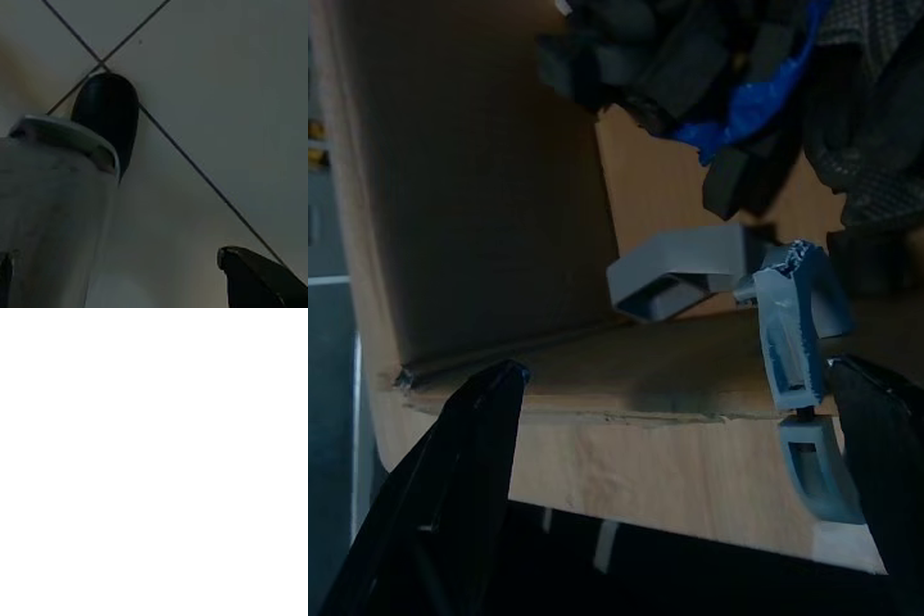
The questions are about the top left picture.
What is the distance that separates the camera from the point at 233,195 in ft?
2.022

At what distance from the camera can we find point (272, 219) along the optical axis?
0.619m

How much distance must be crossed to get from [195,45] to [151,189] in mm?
157

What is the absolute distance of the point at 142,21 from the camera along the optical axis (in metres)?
0.606

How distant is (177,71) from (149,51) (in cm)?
3.7

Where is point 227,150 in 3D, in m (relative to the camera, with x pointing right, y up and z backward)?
(0.075, 0.003, -0.615)

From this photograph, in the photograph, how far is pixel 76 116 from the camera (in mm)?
583

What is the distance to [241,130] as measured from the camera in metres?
0.615

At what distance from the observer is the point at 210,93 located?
61.2cm

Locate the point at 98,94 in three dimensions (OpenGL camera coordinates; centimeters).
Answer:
(-5.7, 6.0, -57.6)

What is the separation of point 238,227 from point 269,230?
32 mm

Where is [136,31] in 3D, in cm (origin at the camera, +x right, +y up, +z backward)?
(-2.0, 12.7, -60.5)

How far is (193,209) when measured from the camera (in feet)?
2.016

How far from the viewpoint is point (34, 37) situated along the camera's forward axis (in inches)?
23.57

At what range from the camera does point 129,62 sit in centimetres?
60.6

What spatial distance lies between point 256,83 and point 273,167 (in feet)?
0.293
